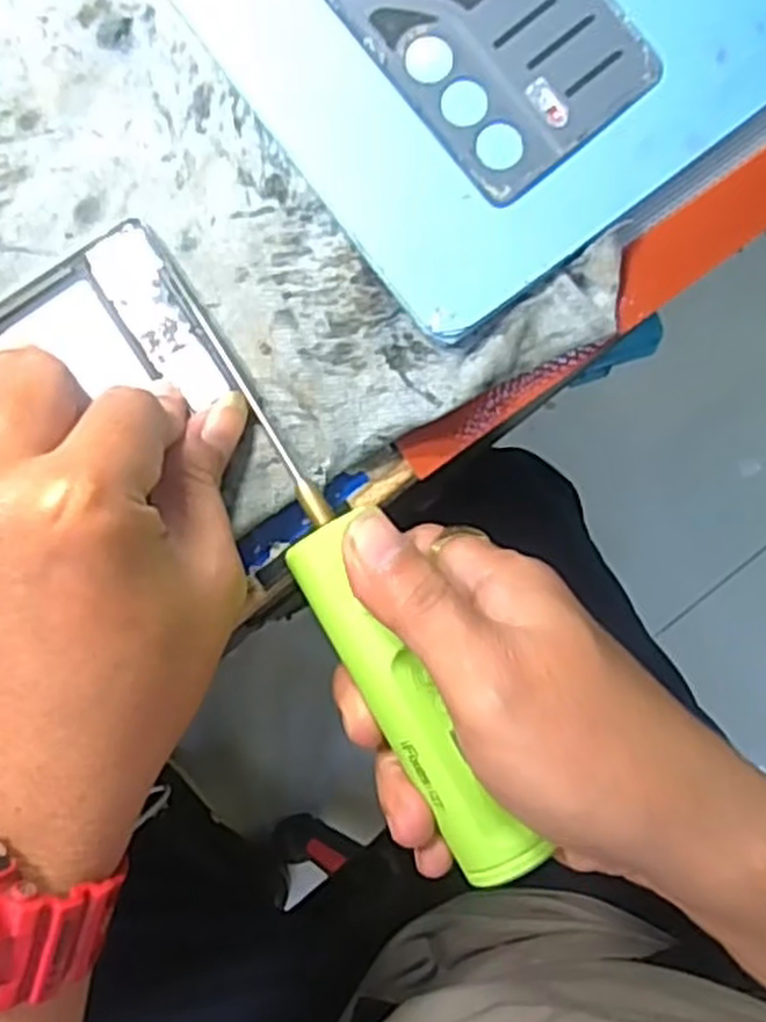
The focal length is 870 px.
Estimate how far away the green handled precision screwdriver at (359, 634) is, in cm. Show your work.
Edges: (195, 299), (515, 883)
Physical size across the line of sight ≈ 20.5 cm
Size in the image = √((515 − 195)² + (883 − 299)²) = 666 px
Depth = focal length × physical size / size in the image = 870 × 20.5 / 666 = 26.8 cm
